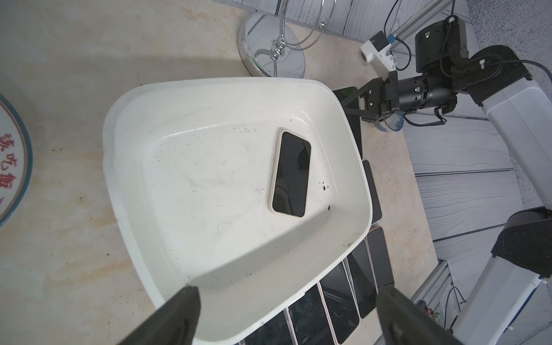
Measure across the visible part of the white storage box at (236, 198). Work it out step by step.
Real size ≈ 35.5 cm
Edge pixels: (121, 237), (360, 157)
Apparent size = sqrt((360 - 121)^2 + (237 - 157)^2) = 252 px
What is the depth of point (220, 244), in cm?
28.1
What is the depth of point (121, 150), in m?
0.185
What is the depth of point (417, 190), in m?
0.638
